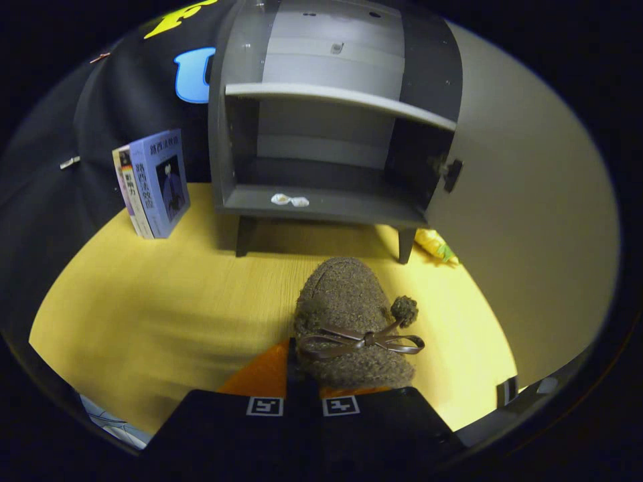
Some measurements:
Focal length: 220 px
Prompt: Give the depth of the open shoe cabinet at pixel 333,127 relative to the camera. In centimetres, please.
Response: 51.3

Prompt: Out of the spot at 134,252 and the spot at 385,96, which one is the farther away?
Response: spot at 385,96

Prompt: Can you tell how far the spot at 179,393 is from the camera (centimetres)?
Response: 16.4

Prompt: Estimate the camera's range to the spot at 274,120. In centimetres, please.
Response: 48.6

